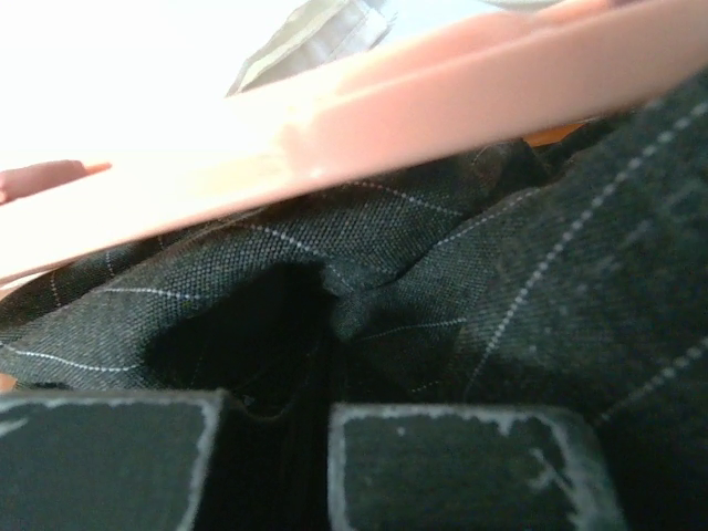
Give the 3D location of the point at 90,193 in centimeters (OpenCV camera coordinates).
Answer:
(-4.3, -1.2, 7.0)

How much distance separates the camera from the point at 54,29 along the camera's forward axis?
20.1cm

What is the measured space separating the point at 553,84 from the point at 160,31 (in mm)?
194

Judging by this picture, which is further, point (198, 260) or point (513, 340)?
point (198, 260)

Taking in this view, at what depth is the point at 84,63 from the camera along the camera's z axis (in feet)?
0.67

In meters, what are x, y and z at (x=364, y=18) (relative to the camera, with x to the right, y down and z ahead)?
(0.005, -0.103, 0.176)

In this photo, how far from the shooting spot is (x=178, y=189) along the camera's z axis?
6.7cm

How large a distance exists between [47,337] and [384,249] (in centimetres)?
7.4

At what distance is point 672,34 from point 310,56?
15.7 centimetres

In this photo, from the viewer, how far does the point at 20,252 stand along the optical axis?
0.245 ft

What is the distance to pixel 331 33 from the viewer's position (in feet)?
0.59

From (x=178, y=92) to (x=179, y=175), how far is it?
0.16 meters

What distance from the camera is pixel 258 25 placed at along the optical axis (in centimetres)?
18.5

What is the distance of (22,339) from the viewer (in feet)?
0.31

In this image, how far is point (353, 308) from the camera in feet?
0.35

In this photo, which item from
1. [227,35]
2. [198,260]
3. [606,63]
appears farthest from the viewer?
[227,35]

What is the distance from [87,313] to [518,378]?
0.08m

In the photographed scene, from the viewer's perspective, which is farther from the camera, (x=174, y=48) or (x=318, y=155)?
(x=174, y=48)

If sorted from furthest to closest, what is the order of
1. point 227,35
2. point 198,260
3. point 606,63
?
1. point 227,35
2. point 198,260
3. point 606,63

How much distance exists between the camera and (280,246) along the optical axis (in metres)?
0.09

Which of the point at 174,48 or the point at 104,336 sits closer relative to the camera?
the point at 104,336

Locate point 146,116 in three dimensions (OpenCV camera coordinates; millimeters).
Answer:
(-98, -72, 204)
